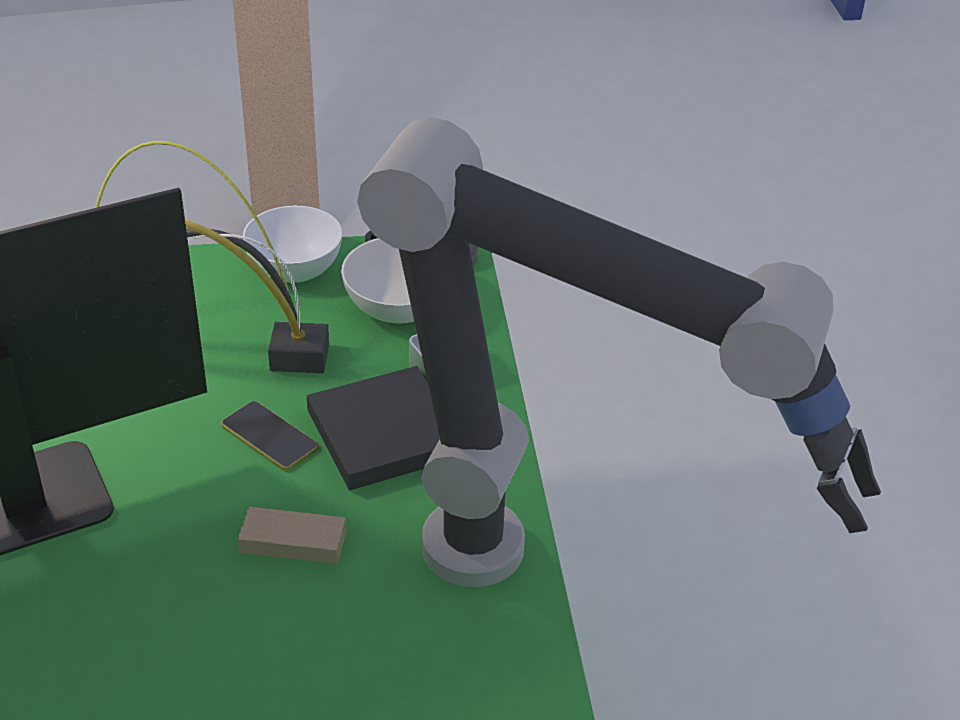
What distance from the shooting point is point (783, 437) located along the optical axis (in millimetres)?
3219

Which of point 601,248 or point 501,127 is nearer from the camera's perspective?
point 601,248

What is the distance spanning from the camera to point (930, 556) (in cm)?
296.2

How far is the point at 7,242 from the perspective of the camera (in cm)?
175.4

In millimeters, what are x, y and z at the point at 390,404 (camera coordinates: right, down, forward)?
(-132, 65, 2140)

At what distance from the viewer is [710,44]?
4581 millimetres

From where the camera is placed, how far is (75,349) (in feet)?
6.220

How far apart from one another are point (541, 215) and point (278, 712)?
0.688 meters

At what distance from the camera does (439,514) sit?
1971 millimetres

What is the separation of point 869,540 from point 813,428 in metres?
1.478

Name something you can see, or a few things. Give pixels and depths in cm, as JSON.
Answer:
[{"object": "bowl", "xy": [297, 240], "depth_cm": 246.9}]

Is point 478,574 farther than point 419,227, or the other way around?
point 478,574

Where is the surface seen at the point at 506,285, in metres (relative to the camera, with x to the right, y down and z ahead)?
(0.066, -0.185, 3.612)

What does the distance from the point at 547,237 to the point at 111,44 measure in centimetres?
326.4

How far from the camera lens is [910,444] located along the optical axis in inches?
126.48

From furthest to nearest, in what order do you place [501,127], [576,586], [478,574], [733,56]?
1. [733,56]
2. [501,127]
3. [576,586]
4. [478,574]

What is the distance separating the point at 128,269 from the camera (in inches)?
73.19

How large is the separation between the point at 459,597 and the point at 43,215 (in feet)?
7.517
